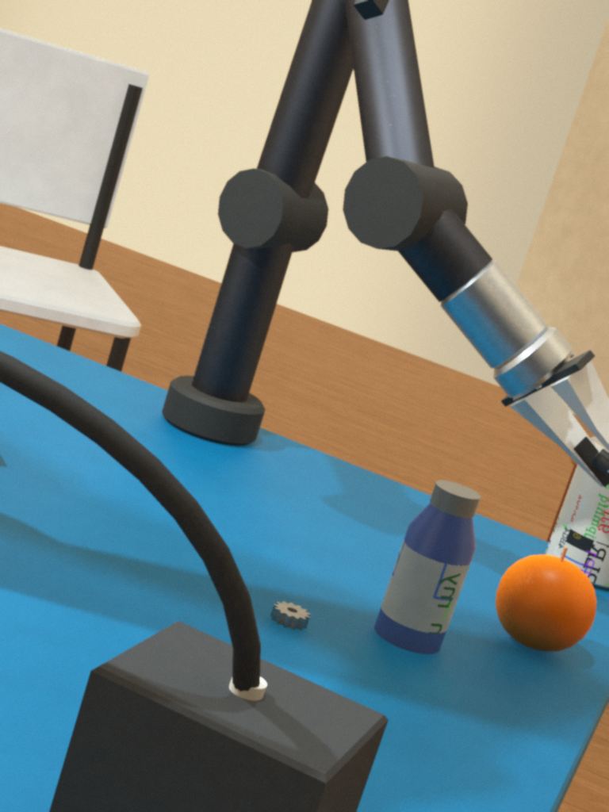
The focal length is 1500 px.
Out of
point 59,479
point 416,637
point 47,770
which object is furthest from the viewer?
point 59,479

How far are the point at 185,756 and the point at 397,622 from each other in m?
0.420

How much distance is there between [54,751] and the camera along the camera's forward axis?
699mm

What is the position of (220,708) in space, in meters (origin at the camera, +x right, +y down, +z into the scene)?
(-0.031, 0.112, 0.556)

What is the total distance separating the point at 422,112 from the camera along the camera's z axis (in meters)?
1.122

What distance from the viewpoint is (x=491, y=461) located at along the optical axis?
442.9 cm

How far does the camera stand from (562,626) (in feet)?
3.282

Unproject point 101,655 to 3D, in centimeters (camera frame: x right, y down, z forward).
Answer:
(-11.0, 13.5, 81.3)

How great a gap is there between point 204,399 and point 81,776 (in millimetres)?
724

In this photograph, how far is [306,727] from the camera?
563 millimetres

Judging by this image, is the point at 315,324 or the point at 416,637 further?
the point at 315,324

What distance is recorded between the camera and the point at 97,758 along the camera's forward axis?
562 mm

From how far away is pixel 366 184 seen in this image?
1.079m

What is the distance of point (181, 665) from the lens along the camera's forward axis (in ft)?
1.910

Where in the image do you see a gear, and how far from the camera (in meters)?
(290, 615), 0.931 meters

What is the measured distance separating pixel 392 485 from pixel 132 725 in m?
0.785

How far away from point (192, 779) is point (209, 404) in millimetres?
737

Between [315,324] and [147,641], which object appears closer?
[147,641]
